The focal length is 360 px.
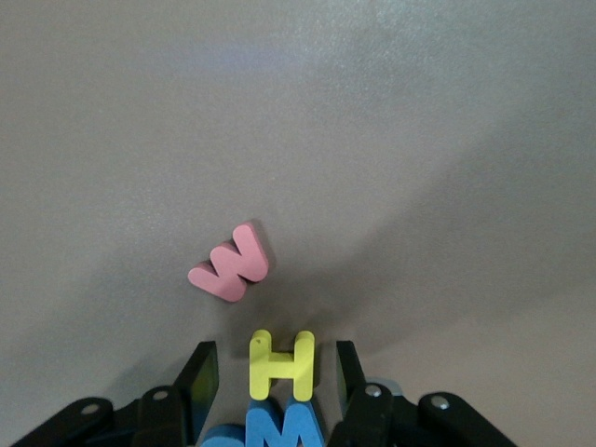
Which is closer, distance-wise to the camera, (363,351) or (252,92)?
(252,92)

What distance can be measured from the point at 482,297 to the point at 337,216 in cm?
7.8

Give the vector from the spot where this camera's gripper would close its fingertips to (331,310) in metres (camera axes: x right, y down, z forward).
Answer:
(0.026, -0.020, 0.005)

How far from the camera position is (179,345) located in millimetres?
173

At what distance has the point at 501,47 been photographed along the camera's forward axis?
14.7 cm

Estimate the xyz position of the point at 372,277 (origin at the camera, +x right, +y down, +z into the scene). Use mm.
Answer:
(33, 24, 165)

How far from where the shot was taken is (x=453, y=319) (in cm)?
16.8

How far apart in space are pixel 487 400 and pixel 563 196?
10.4 cm

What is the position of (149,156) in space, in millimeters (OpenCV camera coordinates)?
(-66, -30, 157)

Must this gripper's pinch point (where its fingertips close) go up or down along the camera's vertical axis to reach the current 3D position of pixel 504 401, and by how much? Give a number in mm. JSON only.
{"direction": "down", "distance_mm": 27}

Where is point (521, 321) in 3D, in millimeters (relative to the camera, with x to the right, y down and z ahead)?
(104, 46, 168)

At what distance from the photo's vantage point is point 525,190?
15.7 cm

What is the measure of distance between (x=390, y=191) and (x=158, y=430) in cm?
12.2

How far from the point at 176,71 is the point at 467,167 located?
0.131 m

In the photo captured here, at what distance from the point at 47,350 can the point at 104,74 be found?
5.25 inches

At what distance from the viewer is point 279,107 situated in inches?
6.01

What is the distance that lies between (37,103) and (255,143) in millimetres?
95

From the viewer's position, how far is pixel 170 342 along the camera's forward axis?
0.172 m

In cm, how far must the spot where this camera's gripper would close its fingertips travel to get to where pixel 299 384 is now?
1.8

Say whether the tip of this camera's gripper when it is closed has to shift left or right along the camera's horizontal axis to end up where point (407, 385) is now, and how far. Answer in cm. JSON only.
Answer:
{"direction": "right", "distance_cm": 6.3}

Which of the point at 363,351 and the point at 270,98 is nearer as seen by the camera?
the point at 270,98

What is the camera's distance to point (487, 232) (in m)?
0.161

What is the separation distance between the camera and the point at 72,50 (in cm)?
15.0

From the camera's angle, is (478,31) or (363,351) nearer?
(478,31)

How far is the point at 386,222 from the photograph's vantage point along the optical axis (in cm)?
16.1
